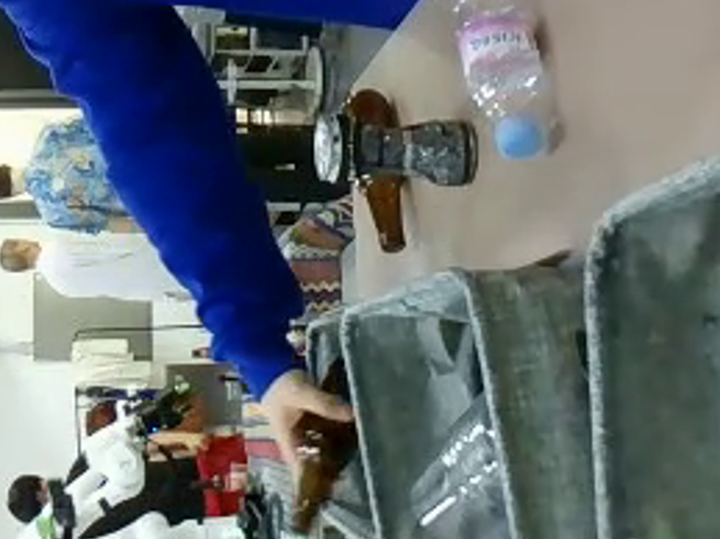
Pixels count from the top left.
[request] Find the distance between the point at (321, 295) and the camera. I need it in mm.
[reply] Looks like 2361 millimetres.
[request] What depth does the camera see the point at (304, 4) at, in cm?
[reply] 93.5 centimetres or so.
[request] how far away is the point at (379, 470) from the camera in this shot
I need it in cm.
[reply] Roughly 79.5 centimetres.
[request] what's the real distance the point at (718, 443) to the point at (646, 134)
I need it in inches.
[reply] They're about 7.6 inches apart.
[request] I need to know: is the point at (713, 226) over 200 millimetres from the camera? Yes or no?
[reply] Yes
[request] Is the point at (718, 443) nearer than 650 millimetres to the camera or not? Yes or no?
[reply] Yes
